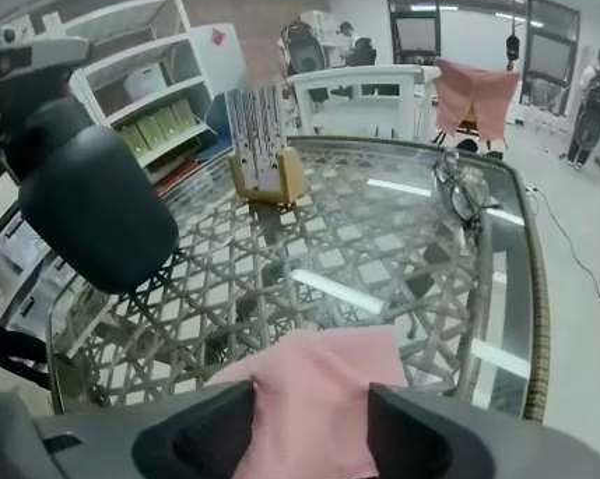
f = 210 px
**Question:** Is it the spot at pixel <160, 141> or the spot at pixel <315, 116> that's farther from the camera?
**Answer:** The spot at pixel <160, 141> sits farther back.

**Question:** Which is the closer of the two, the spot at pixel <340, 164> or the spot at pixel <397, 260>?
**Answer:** That would be the spot at pixel <397, 260>.

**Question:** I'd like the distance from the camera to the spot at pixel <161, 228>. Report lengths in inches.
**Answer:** 9.1 inches, roughly.

